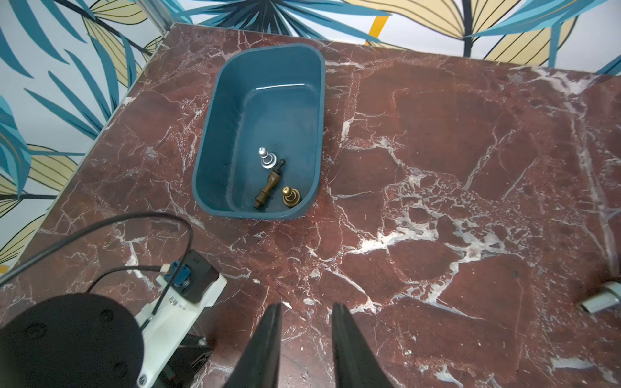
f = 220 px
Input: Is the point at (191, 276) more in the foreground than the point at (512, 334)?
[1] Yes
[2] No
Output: [1] Yes
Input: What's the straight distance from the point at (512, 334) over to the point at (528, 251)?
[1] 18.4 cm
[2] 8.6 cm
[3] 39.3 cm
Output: [2] 8.6 cm
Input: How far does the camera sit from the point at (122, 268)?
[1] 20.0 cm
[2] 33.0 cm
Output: [2] 33.0 cm
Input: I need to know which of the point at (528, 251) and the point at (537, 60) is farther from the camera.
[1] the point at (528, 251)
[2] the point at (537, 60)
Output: [2] the point at (537, 60)
